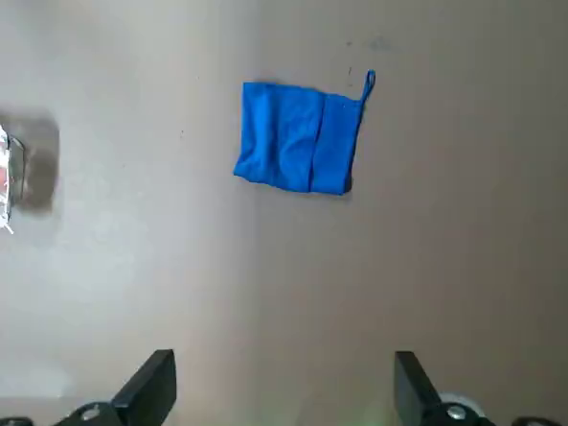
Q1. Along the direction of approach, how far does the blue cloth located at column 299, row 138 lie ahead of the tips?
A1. About 16.2 inches, forward only.

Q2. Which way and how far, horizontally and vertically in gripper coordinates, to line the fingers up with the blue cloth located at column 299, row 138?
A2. You'd move 0.2 inches to the left and 5.3 inches up.

